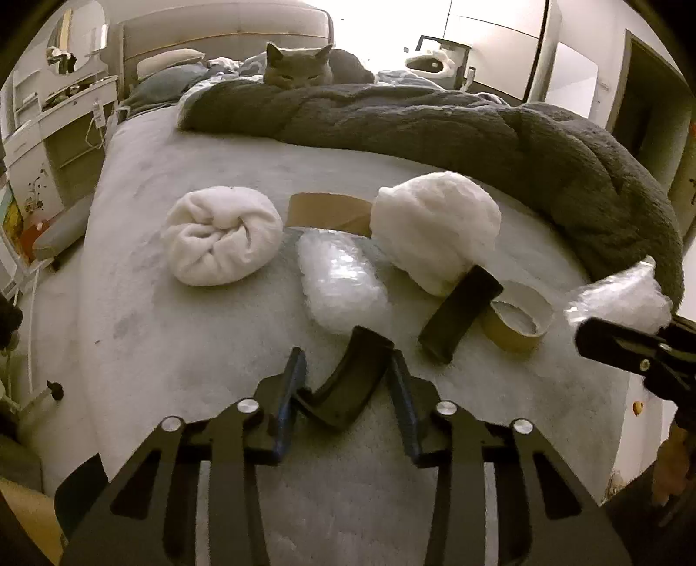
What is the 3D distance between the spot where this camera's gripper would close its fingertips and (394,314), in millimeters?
35

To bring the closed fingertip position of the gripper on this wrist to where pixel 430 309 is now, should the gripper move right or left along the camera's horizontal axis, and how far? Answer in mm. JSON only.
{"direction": "right", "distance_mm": 48}

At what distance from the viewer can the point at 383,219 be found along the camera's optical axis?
129 mm

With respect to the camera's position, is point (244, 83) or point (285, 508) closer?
point (285, 508)

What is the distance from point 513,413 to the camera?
0.105 m

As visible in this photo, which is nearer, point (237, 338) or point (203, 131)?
point (237, 338)

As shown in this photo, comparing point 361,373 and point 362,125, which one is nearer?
point 361,373

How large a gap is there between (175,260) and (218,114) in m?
0.326

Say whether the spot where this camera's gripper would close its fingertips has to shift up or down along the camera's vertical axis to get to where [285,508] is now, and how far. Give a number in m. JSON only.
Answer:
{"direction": "down", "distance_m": 0.048}

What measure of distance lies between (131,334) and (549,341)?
0.848 feet

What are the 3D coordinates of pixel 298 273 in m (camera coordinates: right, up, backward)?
(-0.027, 0.009, -0.154)

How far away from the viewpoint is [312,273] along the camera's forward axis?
0.408 ft

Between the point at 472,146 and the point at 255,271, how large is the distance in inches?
10.82

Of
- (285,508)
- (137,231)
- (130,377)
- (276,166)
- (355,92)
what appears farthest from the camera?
(355,92)

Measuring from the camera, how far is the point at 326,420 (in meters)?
0.092

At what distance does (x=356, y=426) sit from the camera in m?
0.099

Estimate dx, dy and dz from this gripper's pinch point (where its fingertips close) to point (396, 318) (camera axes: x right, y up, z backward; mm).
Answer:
(27, 19, -9)

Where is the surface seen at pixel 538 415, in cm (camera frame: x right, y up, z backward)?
(10.3, -6.8, -10.3)

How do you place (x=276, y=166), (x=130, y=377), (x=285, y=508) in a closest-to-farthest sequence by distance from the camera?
(x=285, y=508)
(x=130, y=377)
(x=276, y=166)

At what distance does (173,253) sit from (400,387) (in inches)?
5.01

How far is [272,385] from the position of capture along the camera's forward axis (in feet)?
0.307

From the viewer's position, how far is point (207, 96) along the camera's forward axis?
0.290 metres

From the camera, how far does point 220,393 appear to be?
102mm

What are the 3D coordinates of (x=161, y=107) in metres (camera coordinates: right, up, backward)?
(-0.668, 0.656, -0.624)

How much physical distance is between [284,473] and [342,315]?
7.0 centimetres

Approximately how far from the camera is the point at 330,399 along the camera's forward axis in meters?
0.101

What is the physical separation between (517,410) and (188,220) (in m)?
0.199
